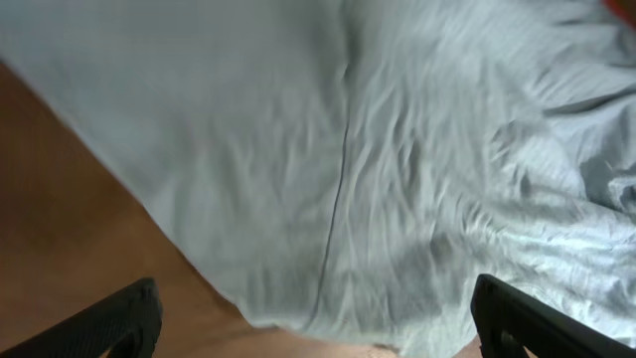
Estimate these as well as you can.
Question: If the end effector travels 30cm straight along where it's pointed, does it stop short of the grey garment at column 370, row 149?
A: Yes B: No
Answer: B

Question: Camera view: the grey garment at column 370, row 149 left or right of the gripper?
A: left B: right
Answer: B

